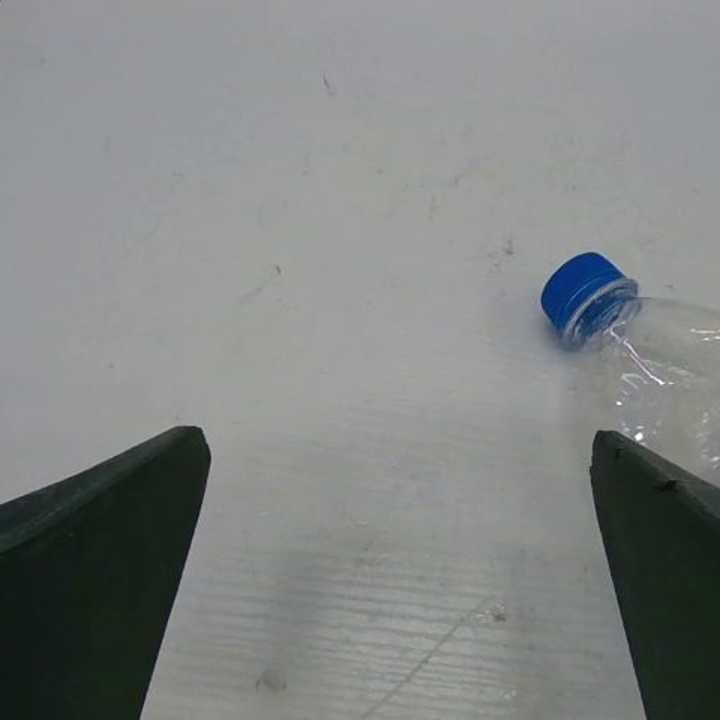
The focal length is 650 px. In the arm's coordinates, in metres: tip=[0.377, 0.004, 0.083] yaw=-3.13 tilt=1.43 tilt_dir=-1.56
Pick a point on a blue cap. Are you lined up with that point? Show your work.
Blue cap: at (588, 270)
Spot straight below the gripper: (400, 537)
Error right in the image ≈ 0.065 m
Error up in the image ≈ 0.088 m
Image right, in the arm's axes = (cos(yaw), sin(yaw)) = (cos(-3.13), sin(-3.13)) = (-1.000, -0.012)
Image up, in the arm's axes = (-sin(yaw), cos(yaw)) = (0.012, -1.000)
Move = error right × image right + error up × image up = 0.065 × (-1.000, -0.012) + 0.088 × (0.012, -1.000) = (-0.064, -0.089) m
New position = tip + move = (0.377, 0.004) + (-0.064, -0.089) = (0.313, -0.085) m
Length of the move = √((-0.064)² + (-0.089)²) = 0.110 m
Lined up (within 0.02 m)? 0.110 ≥ 0.02, so no
